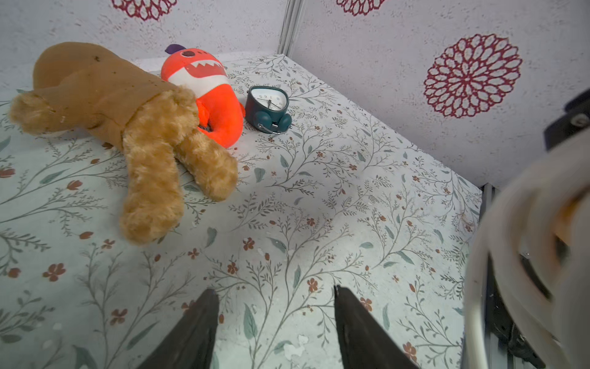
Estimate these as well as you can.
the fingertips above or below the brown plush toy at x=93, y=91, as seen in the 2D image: Below.
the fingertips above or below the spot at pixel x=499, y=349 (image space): Above.
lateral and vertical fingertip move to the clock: 27 millimetres to the left; 37 millimetres up.
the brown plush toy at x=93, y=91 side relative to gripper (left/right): Left.
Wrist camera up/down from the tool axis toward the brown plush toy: Up.
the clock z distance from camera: 408 millimetres.
